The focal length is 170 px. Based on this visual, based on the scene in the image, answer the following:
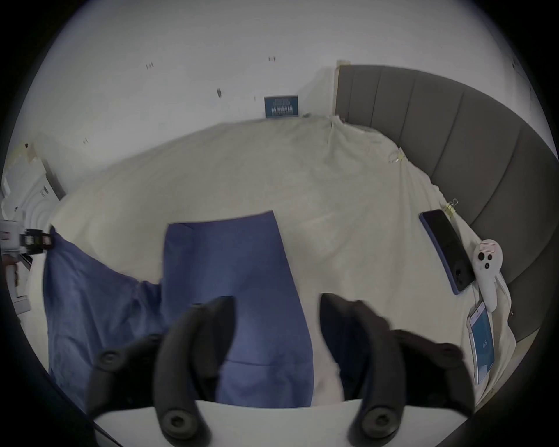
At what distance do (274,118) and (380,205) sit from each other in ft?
2.478

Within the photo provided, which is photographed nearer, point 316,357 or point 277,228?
point 316,357

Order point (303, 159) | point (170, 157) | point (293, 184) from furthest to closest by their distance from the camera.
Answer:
point (170, 157), point (303, 159), point (293, 184)

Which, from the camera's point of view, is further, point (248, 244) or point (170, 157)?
point (170, 157)

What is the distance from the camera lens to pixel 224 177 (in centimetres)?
33.7

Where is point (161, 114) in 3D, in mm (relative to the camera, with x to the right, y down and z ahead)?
(-622, -575, 594)

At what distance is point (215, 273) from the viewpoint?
18.6 cm

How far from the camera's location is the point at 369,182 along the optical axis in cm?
29.9

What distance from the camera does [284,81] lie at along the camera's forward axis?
24.96 inches

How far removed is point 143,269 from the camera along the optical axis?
195 millimetres

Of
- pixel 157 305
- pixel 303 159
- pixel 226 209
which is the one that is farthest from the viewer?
pixel 303 159

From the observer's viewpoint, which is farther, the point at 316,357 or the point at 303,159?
the point at 303,159

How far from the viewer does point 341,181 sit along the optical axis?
303 millimetres

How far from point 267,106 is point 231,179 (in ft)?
2.136

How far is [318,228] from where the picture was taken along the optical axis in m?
0.233

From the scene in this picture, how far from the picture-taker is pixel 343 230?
0.228 meters

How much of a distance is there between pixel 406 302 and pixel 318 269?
0.127 metres

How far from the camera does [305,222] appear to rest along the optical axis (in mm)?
242

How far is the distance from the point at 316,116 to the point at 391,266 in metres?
0.763

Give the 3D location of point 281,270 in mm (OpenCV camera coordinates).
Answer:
(3, 56, 194)

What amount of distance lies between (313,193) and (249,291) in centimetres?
19.2

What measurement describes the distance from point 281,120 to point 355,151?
17.80 inches

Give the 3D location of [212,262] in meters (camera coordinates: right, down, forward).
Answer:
(-0.086, 0.048, 0.196)
